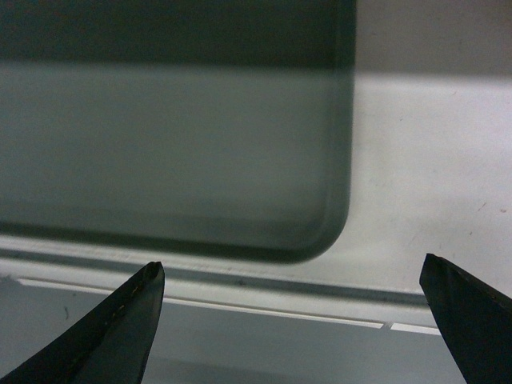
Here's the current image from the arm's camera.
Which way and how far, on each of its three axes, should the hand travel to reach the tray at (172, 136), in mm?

67 millimeters to the left, 4 millimeters up, 117 millimeters forward.

